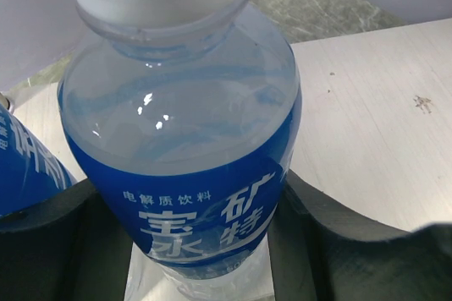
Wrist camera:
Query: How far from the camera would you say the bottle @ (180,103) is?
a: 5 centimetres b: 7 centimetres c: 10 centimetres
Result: b
